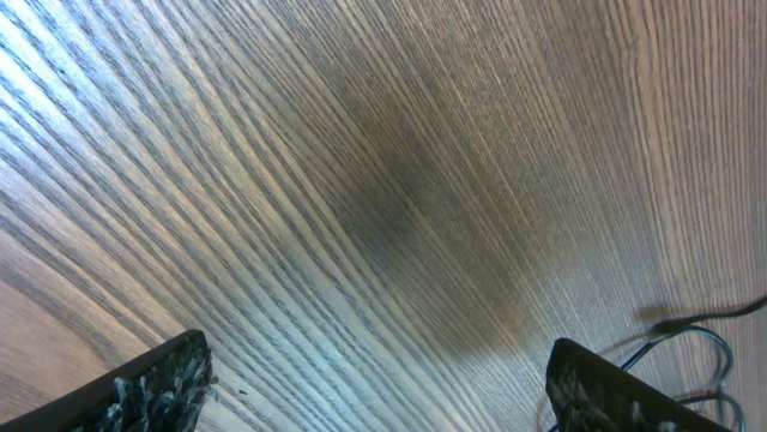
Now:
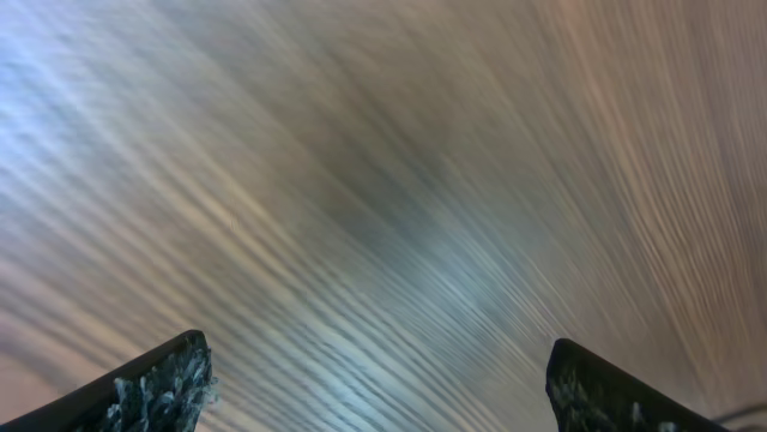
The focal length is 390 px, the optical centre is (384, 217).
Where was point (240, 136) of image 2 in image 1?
[331, 149]
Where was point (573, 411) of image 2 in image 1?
on the gripper
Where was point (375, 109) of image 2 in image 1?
[458, 140]
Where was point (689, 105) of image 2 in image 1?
[732, 168]
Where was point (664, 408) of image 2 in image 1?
on the gripper
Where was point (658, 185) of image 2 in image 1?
[690, 237]
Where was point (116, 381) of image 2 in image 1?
on the gripper
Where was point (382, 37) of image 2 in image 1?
[478, 76]
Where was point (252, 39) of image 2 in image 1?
[362, 62]
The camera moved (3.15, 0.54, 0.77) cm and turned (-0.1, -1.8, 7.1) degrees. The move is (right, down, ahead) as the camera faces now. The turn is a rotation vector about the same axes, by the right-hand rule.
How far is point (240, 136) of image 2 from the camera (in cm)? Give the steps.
Match in image 1: (331, 149)
Lens distortion: small
Without the rotation = (331, 149) rotated by (0.1, 1.8, -7.1) degrees = (335, 155)
Shift in x = 335 − 240 = 95 px
Pixels from centre = 335 − 384 = -49 px
Depth = (focal length × move right − pixels from centre × move ahead) ÷ shift = (390 × 3.15 − (-49) × 0.77) ÷ 95 = (1228.5 − (-37.73)) ÷ 95 = 1266.23 ÷ 95 = 13.3 cm
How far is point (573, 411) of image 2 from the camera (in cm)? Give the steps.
Match in image 1: it moves with the camera, so can't triangulate
Depth by eye ≈ 8.4 cm
